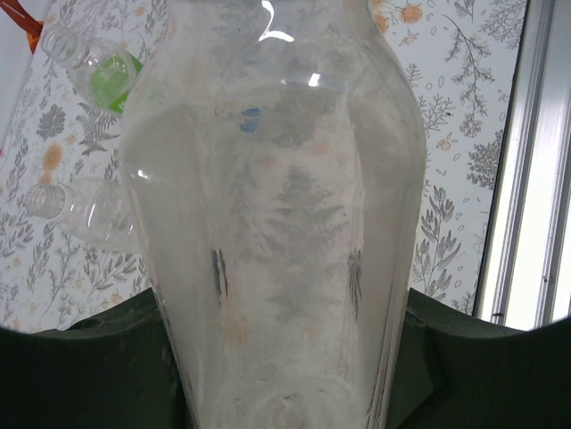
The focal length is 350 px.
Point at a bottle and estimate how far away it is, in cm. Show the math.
Pixel: (90, 209)
Opposite edges: (41, 184), (135, 229)
Size in the image = sqrt((135 - 41)^2 + (229 - 184)^2) = 104 px
Actual size ≈ 8.5 cm
Distance = focal length * actual size / size in the image = 350 * 8.5 / 104 = 28.6 cm
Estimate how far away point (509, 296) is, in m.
0.279
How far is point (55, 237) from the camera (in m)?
0.485
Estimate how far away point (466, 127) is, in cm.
31.4
